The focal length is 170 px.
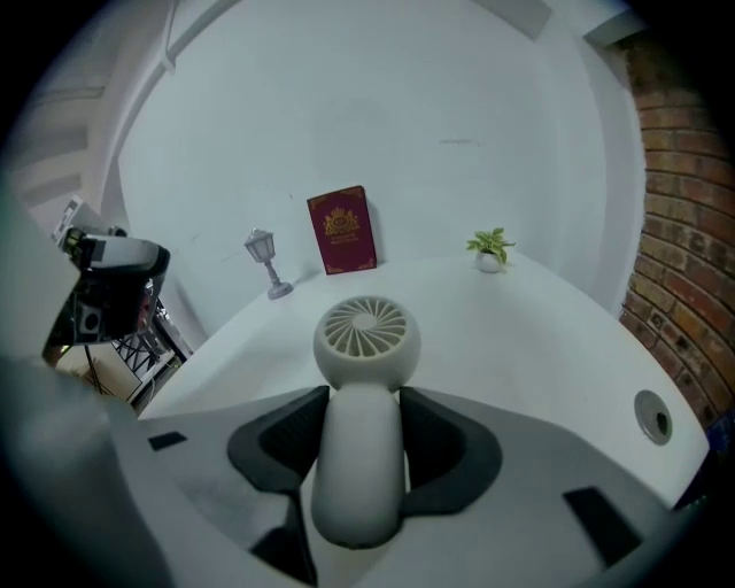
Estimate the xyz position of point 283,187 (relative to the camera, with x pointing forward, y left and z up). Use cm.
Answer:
(43.6, 25.3, 32.0)

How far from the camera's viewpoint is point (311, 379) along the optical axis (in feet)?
0.636

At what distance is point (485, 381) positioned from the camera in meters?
0.143

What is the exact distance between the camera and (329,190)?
42.8cm

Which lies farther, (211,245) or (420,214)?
(211,245)

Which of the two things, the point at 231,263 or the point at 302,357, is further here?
the point at 231,263

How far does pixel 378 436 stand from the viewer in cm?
7.0

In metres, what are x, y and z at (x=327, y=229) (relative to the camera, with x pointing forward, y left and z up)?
(0.447, 0.110, 0.181)

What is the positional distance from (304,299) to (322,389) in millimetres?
332

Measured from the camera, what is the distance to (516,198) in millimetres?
345

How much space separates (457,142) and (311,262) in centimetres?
53.5

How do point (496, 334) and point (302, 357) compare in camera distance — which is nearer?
point (496, 334)

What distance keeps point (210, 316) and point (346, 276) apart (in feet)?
3.111

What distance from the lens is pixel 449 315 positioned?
0.245 m

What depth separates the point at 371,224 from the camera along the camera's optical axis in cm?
46.0

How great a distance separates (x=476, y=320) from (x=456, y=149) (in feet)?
1.370

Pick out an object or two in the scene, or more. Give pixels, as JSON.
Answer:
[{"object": "handle", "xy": [357, 459]}]

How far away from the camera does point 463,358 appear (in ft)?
0.574
